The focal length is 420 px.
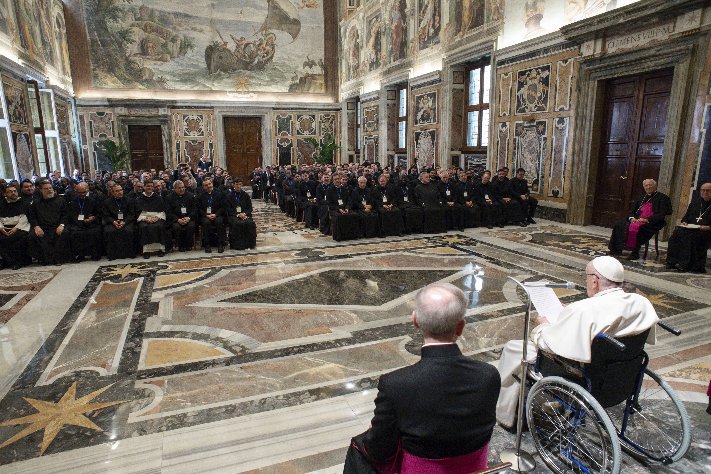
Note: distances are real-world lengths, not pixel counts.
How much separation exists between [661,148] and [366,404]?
7954mm

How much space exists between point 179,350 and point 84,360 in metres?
0.79

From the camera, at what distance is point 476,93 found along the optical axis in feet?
41.9

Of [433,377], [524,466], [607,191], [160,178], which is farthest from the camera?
[160,178]

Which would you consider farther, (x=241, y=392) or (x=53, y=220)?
(x=53, y=220)

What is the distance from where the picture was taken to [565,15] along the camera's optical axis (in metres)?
9.03

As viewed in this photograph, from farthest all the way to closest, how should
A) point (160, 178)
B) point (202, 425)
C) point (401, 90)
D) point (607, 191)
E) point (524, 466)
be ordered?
point (401, 90)
point (160, 178)
point (607, 191)
point (202, 425)
point (524, 466)

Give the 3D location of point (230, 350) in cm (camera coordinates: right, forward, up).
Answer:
(-115, 387, -104)

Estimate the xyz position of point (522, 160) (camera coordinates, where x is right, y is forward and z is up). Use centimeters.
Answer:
(421, 1061, 193)

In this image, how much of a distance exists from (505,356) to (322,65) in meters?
21.1

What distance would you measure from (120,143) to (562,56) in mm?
17707

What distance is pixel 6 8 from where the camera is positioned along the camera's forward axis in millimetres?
10156

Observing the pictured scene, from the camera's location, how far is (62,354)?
384cm

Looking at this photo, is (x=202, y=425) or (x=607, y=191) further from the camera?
(x=607, y=191)

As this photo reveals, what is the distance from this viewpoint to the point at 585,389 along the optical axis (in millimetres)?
2193

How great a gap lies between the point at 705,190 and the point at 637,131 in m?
2.64

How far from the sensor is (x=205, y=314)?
4.74 metres

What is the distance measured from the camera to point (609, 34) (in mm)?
8203

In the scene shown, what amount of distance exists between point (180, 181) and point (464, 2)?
375 inches

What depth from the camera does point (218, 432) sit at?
107 inches

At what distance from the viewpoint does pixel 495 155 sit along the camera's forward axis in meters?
11.5

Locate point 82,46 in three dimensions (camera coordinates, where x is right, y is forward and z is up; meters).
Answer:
(-11.51, 17.73, 8.01)

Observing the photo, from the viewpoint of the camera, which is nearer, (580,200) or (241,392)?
(241,392)
